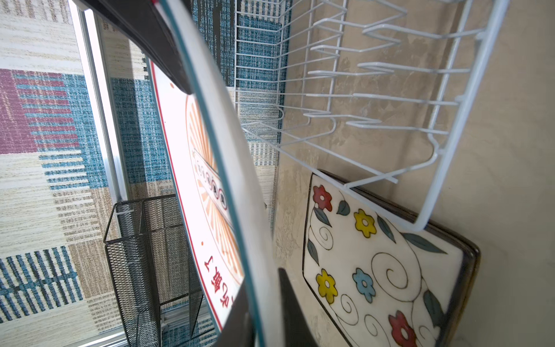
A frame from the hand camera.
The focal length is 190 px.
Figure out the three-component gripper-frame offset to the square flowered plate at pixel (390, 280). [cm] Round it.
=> right by 14; down by 12; forward by 8
